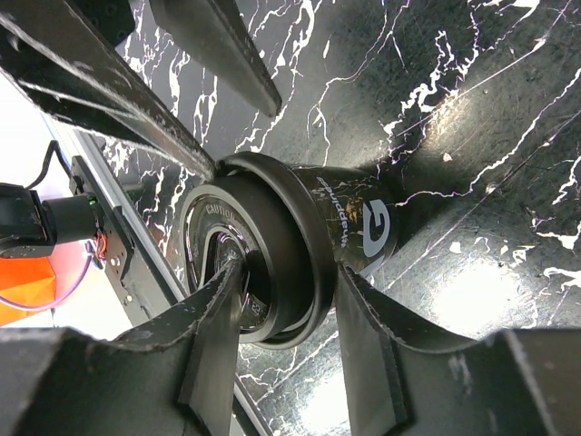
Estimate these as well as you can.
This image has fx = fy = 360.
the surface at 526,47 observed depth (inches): 6.1
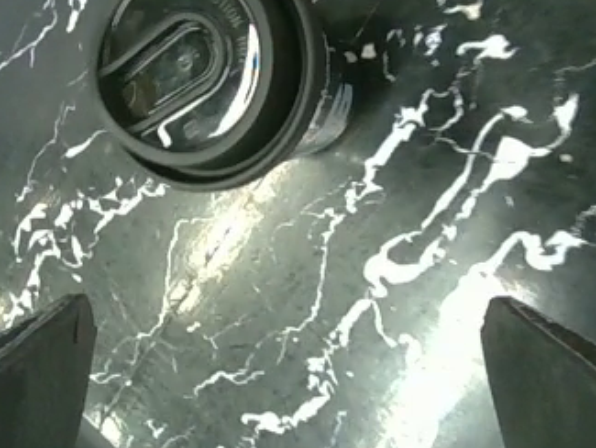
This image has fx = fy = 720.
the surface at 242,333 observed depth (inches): 14.5
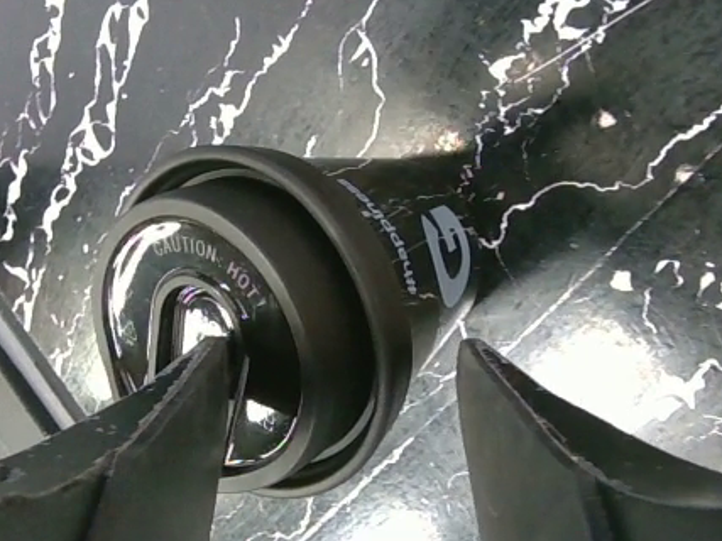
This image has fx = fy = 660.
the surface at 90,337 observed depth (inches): 13.7
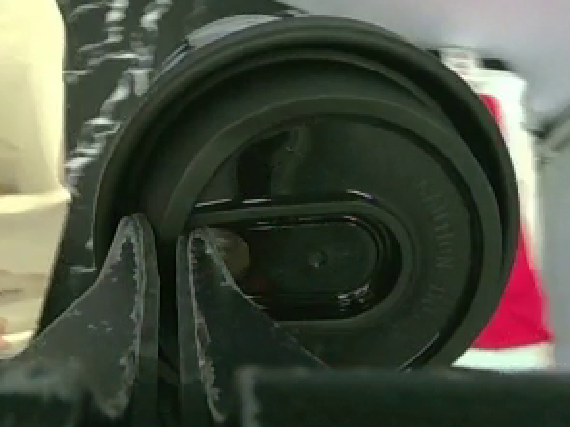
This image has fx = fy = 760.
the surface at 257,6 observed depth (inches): 29.3
